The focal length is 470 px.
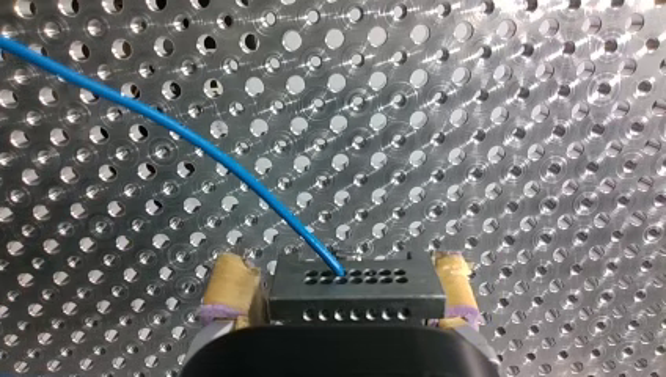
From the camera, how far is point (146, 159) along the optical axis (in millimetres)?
248

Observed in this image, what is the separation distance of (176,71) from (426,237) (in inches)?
6.38

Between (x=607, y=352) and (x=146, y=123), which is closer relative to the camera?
(x=146, y=123)

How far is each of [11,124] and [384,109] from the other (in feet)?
0.617

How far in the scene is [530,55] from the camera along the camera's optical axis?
0.239m

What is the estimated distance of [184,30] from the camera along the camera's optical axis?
0.229 metres

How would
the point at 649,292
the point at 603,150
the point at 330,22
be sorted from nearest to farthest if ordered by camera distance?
the point at 330,22
the point at 603,150
the point at 649,292

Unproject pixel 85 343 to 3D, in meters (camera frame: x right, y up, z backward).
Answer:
(-0.149, -0.085, -0.284)

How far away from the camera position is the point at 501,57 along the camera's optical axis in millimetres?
239

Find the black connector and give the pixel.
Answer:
[351, 297]

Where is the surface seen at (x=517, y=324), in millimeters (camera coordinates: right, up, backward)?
(114, -77, -297)

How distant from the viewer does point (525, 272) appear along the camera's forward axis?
28.3cm

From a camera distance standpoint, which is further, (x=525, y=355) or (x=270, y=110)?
(x=525, y=355)

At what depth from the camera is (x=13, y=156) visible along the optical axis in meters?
0.243

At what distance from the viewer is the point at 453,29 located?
23.4 cm

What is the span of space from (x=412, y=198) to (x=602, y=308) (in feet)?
0.464

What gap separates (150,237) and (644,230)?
0.282 m

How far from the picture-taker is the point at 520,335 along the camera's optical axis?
11.79 inches
